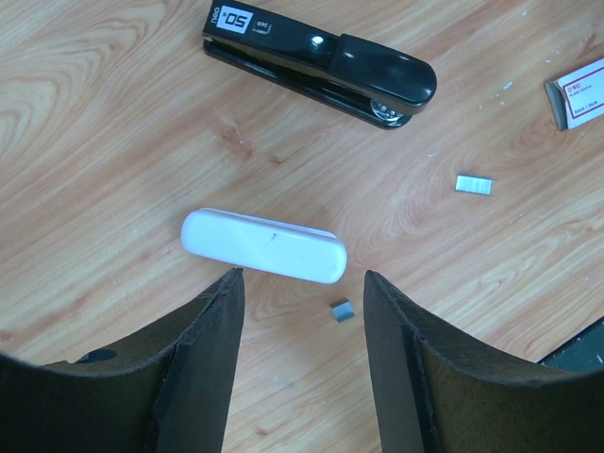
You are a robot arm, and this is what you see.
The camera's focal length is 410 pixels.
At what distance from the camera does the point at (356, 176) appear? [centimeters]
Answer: Approximately 30.1 cm.
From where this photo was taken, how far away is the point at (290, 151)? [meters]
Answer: Approximately 0.293 m.
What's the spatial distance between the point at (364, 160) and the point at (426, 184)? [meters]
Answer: Approximately 0.051 m.
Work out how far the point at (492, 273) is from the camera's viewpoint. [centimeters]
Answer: Approximately 32.3 cm.
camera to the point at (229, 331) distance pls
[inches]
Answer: Approximately 4.6 in.
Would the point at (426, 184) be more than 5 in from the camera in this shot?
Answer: Yes.
